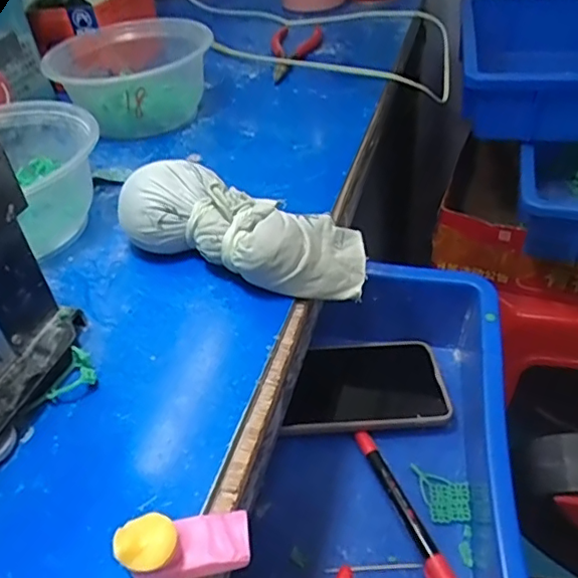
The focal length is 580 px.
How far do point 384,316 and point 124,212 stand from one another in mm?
215

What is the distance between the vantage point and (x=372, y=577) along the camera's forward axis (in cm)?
34.8

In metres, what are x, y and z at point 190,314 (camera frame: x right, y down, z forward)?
(-0.053, 0.014, 0.314)

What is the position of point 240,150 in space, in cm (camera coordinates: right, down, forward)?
(-3.7, -10.6, 44.5)

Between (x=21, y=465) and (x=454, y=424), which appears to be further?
(x=454, y=424)

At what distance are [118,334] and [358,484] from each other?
0.194 meters

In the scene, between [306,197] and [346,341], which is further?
[346,341]

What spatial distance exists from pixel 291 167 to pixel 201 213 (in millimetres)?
115

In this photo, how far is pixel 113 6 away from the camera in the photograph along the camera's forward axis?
0.526m

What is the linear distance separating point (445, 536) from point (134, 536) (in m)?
0.233

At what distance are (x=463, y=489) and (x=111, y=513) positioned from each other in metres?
0.245

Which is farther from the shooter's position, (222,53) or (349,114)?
(222,53)

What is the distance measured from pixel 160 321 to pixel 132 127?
0.700 ft

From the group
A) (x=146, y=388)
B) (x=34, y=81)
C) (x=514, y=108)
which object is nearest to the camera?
(x=146, y=388)

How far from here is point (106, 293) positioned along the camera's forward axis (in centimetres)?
33.3

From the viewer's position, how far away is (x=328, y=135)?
44.8 cm

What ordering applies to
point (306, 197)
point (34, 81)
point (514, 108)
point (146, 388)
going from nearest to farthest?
point (146, 388) < point (306, 197) < point (34, 81) < point (514, 108)

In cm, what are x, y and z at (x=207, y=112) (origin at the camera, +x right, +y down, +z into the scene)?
(-7.0, -15.2, 50.0)

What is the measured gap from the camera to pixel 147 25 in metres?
0.495

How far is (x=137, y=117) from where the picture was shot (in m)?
0.449

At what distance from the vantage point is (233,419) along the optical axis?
261 millimetres

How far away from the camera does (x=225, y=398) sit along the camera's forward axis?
0.269 m

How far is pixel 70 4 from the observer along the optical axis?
0.499 metres
